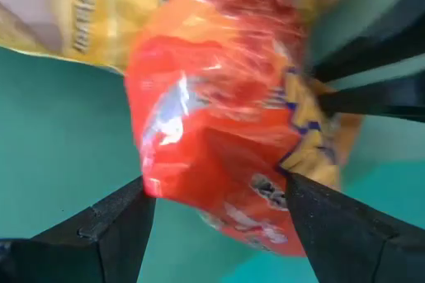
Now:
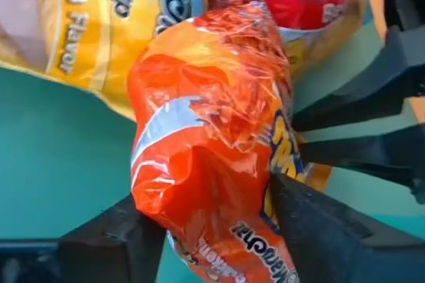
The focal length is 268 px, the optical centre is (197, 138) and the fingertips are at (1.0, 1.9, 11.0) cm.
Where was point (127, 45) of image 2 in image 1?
[134, 17]
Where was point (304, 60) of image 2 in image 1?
[316, 7]
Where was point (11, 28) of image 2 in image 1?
[25, 16]
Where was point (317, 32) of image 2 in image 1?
out of view
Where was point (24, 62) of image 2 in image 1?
[42, 47]
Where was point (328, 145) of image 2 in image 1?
[353, 91]
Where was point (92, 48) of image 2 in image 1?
[102, 24]
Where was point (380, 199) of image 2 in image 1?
[419, 143]
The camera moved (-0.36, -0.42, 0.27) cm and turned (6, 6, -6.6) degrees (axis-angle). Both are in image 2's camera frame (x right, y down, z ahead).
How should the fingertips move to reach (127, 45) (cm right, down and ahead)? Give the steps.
Match in image 1: (134, 17)
Lens distortion: small
Without the rotation = (134, 17) rotated by (-6, -6, 6.6) degrees = (120, 39)
Shift in x = 120 - 127 = -7 px, too small to triangulate
Depth ≈ 11.2 cm
Right of the camera = (x - centre x) × depth / focal length = (127 - 197) × 11.2 / 268 = -2.9 cm
Down from the camera = (y - centre y) × depth / focal length = (45 - 138) × 11.2 / 268 = -3.9 cm
Offset = (right, down, depth) - fingertips = (-2.9, -3.9, 11.2) - (1.0, 1.9, 11.0) = (-3.9, -5.8, 0.2) cm
Between the fingers? no
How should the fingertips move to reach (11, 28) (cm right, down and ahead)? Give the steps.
Match in image 1: (25, 16)
Lens distortion: small
Without the rotation = (25, 16) rotated by (-6, -6, 6.6) degrees = (6, 20)
Shift in y = 20 - 28 = -8 px, too small to triangulate
Depth ≈ 9.5 cm
Right of the camera = (x - centre x) × depth / focal length = (11 - 197) × 9.5 / 268 = -6.6 cm
Down from the camera = (y - centre y) × depth / focal length = (28 - 138) × 9.5 / 268 = -3.9 cm
Offset = (right, down, depth) - fingertips = (-6.6, -3.9, 9.5) - (1.0, 1.9, 11.0) = (-7.6, -5.8, -1.5) cm
Between the fingers? no
